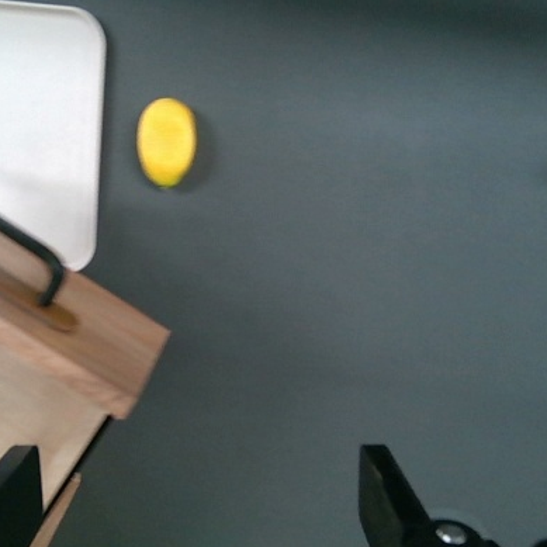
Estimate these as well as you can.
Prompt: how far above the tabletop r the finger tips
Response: roughly 434mm

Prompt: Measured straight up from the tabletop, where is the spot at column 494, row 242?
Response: roughly 0mm

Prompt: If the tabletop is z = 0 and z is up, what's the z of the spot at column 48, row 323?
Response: roughly 275mm

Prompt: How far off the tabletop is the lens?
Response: roughly 575mm

